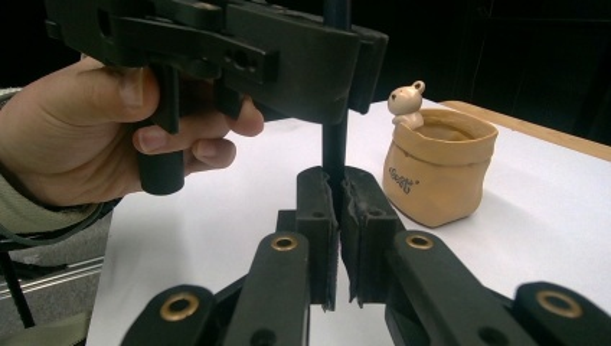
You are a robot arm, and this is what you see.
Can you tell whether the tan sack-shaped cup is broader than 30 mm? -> Yes.
